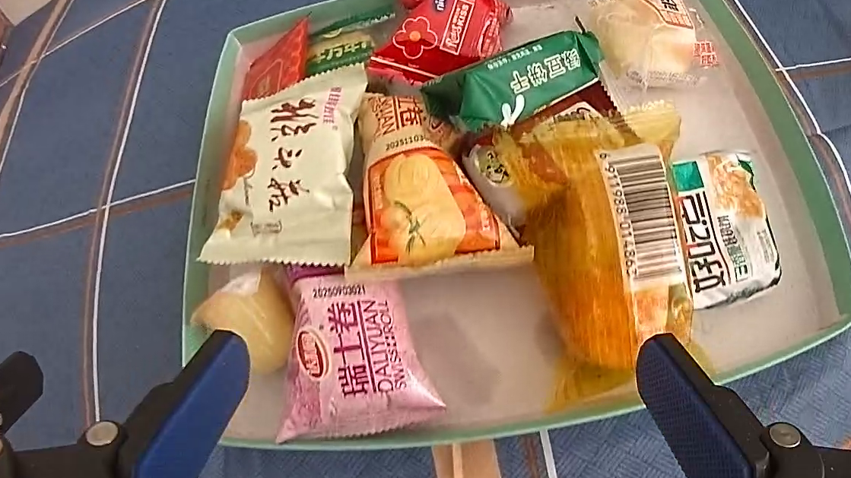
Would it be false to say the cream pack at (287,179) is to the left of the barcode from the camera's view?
no
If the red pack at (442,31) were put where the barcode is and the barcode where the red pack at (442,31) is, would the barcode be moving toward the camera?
no
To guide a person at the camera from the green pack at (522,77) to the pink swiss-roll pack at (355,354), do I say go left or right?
left
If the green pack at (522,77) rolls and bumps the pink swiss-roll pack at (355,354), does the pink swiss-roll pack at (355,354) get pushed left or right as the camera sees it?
left
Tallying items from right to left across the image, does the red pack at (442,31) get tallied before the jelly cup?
yes
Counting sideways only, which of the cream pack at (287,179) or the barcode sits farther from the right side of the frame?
the cream pack
